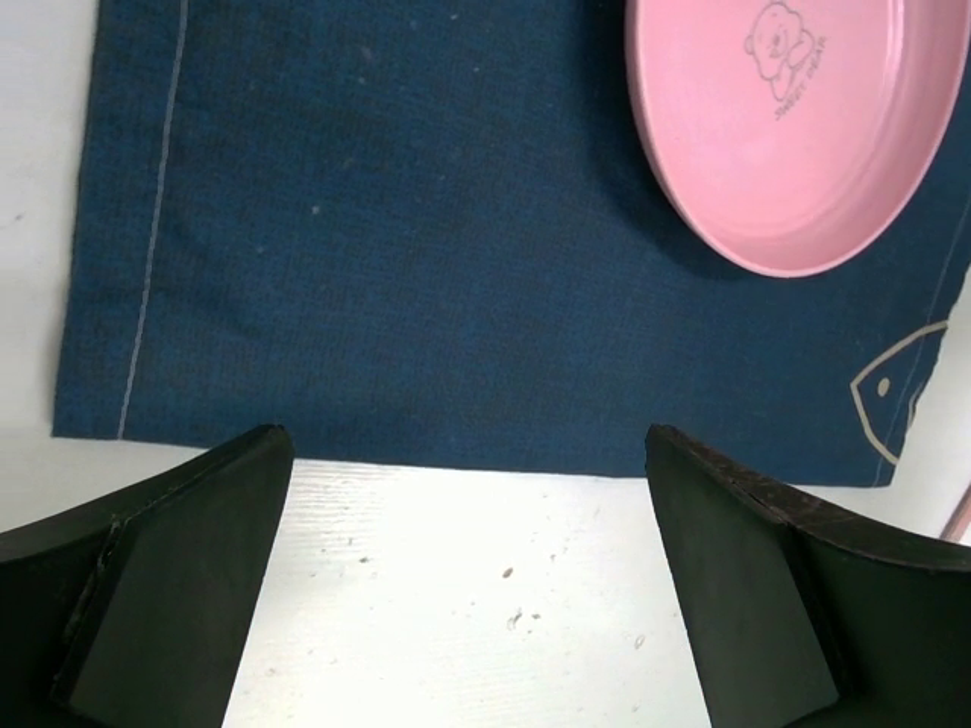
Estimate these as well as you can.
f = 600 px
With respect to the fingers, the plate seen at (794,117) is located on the right.
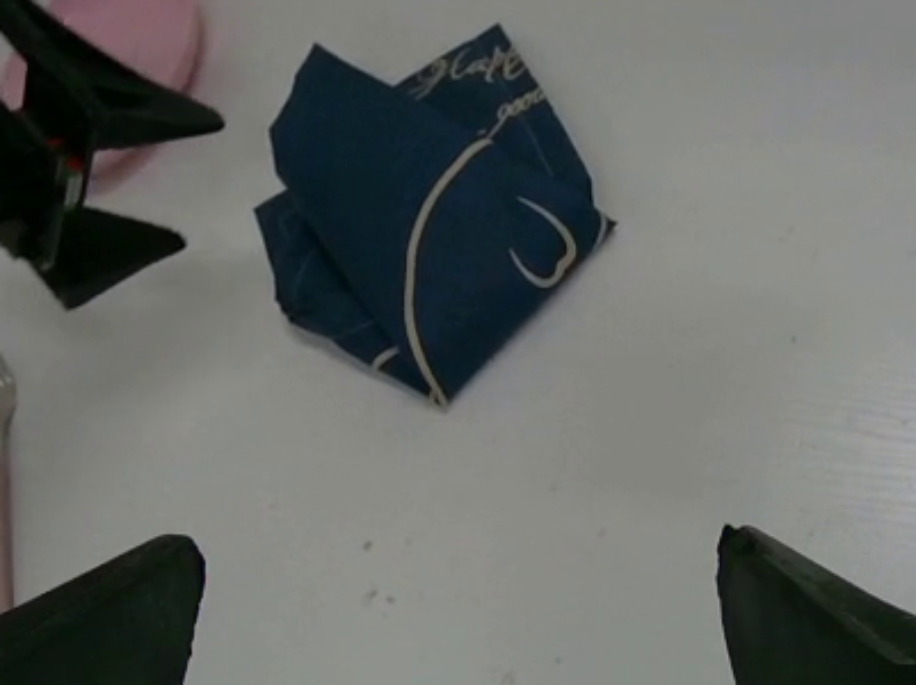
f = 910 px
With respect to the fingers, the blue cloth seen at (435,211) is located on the left.
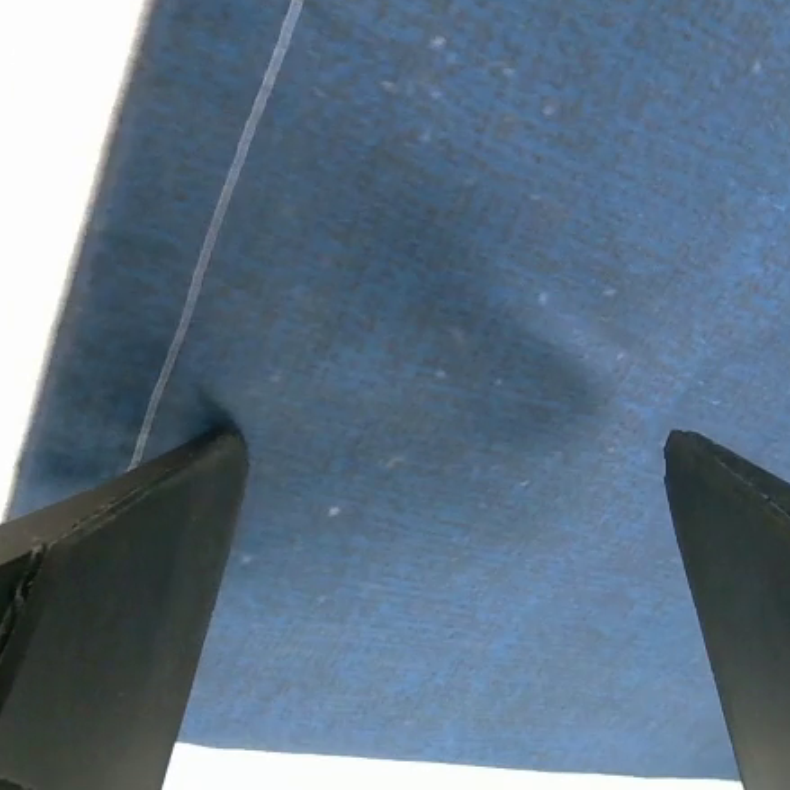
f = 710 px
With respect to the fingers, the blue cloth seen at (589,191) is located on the right.
